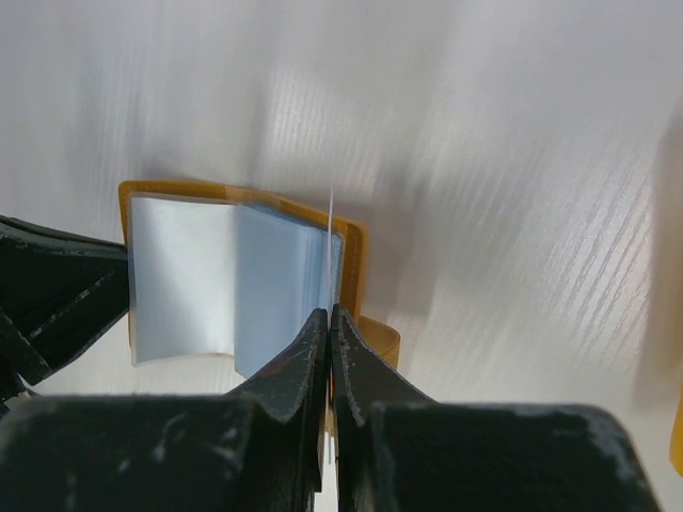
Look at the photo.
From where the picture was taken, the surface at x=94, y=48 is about 23.3 cm away.
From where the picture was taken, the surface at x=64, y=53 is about 24.1 cm away.
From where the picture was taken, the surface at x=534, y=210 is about 17.7 cm away.
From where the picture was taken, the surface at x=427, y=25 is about 17.2 cm away.
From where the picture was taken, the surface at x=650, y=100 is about 15.3 cm away.
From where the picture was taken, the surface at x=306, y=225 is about 17.6 cm away.
